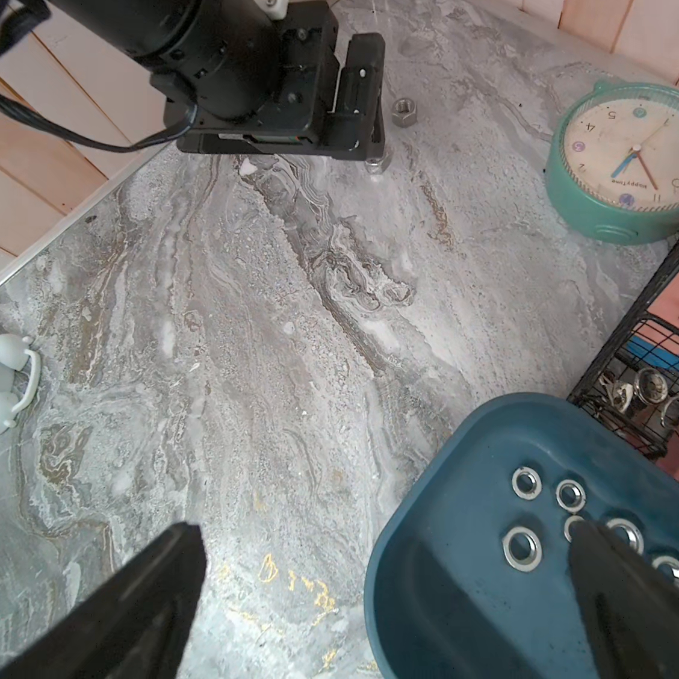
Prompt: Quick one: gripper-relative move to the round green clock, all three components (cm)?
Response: right by 19.3 centimeters, up by 5.3 centimeters and forward by 27.8 centimeters

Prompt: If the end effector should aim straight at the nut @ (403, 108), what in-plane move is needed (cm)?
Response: right by 0.8 centimeters and up by 7.8 centimeters

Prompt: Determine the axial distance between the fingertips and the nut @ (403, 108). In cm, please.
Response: about 39.6 centimeters

